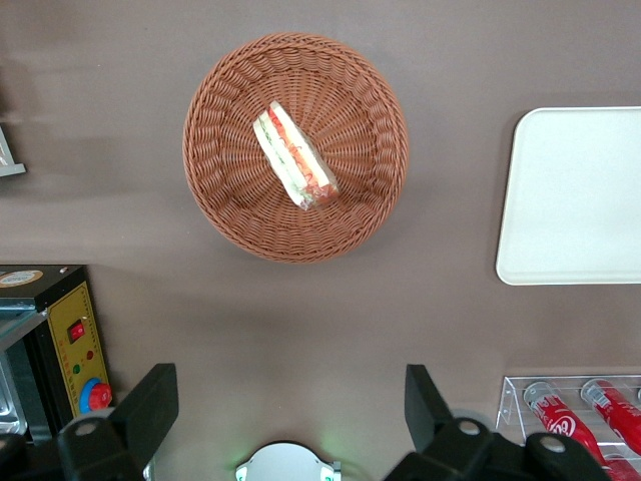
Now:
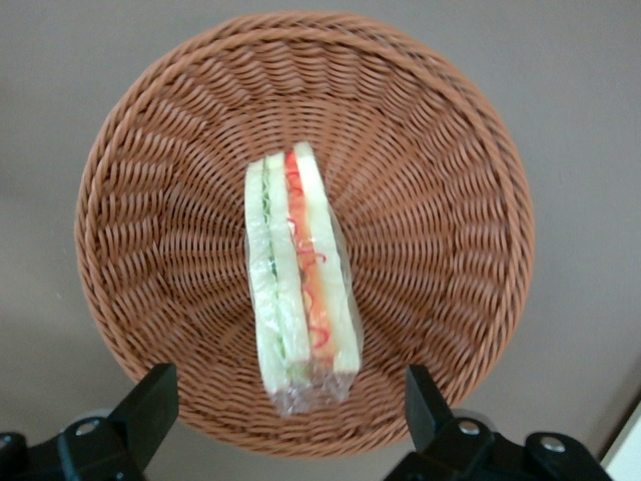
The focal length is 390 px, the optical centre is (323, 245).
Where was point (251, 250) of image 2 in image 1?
[269, 158]
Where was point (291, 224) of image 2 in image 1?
[282, 140]
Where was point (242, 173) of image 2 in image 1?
[252, 129]
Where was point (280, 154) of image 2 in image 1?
[265, 112]
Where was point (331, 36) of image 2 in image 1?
[264, 48]
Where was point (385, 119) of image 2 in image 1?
[308, 72]
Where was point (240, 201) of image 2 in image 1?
[256, 144]
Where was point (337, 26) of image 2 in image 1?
[265, 42]
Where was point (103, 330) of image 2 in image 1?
[220, 229]
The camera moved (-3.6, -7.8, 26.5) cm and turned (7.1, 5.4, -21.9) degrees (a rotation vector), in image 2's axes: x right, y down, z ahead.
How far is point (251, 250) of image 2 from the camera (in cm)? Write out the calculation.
In image 1: (269, 158)
Lens distortion: small
Corrected for the turn = (269, 158) rotated by (-7.1, -5.4, 21.9) degrees = (261, 185)
Disparity in y = 185 - 250 = -65 px
Pixels from centre = 185 - 245 = -60 px
Depth = (focal length * move down - pixels from centre * move ahead) / disparity = (390 * (-7.8) - (-60) * 26.5) / (-65) = (-3042 - (-1590)) / (-65) = -1452 / (-65) = 22.3 cm
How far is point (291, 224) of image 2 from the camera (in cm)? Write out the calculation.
In image 1: (282, 140)
Lens distortion: small
Corrected for the turn = (282, 140) rotated by (-7.1, -5.4, 21.9) degrees = (279, 174)
Disparity in y = 174 - 224 = -50 px
Pixels from centre = 174 - 245 = -71 px
Depth = (focal length * move down - pixels from centre * move ahead) / disparity = (390 * (-7.8) - (-71) * 26.5) / (-50) = (-3042 - (-1881.5)) / (-50) = -1160.5 / (-50) = 23.2 cm
